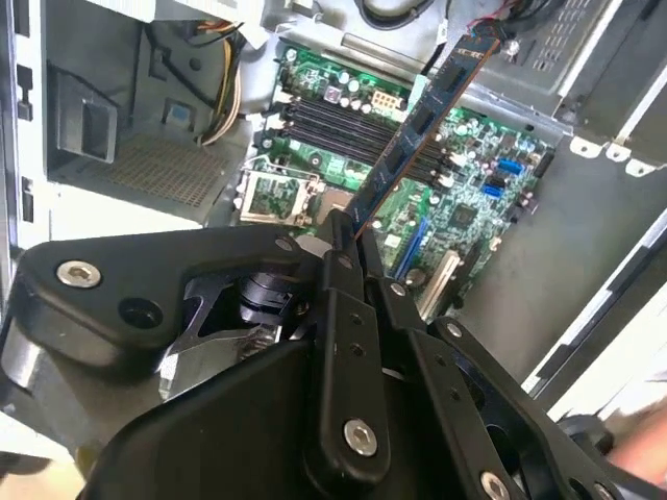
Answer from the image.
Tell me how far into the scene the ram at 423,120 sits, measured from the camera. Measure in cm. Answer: roughly 13.8 centimetres
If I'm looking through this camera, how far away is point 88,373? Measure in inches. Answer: roughly 2.5 inches
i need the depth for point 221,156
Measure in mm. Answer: roughly 326 millimetres
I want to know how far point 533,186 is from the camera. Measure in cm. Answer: roughly 37.0 centimetres
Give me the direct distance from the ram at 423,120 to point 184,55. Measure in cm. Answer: roughly 26.1 centimetres
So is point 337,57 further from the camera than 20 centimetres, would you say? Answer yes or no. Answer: yes
